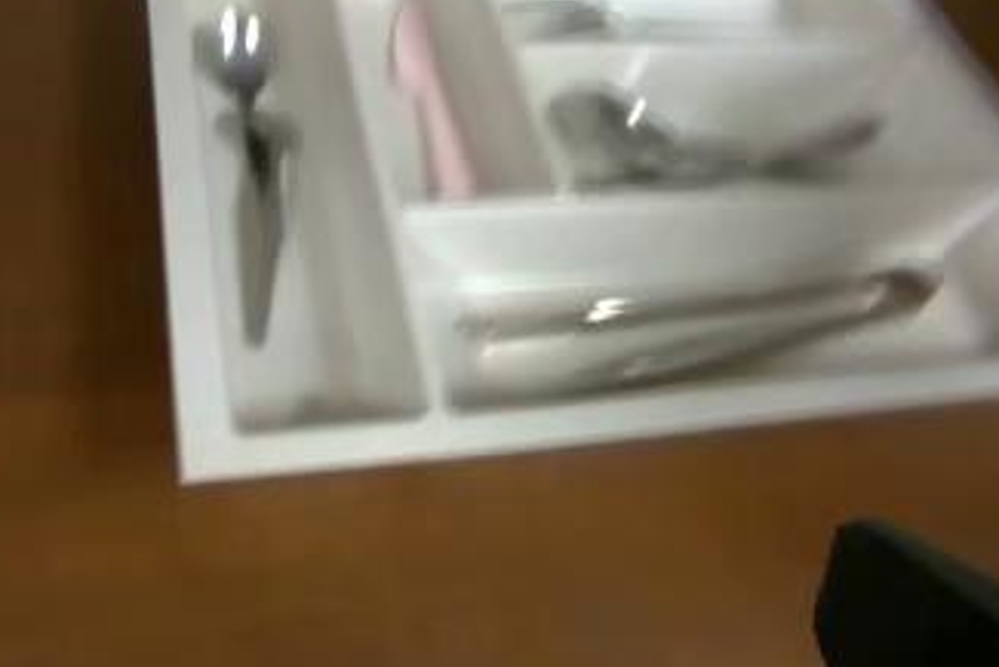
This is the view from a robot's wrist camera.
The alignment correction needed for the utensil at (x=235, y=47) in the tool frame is 6.3 centimetres left and 7.3 centimetres down.
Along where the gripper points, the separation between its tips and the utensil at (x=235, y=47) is 43.3 centimetres.
